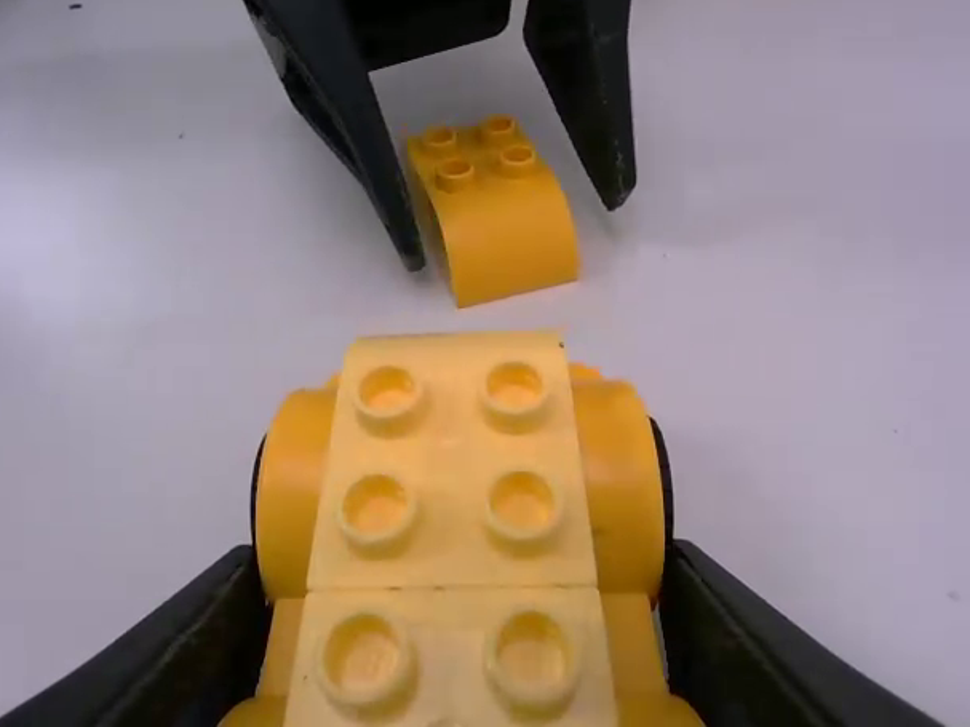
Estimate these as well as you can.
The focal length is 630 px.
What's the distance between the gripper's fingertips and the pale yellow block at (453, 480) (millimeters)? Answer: 28
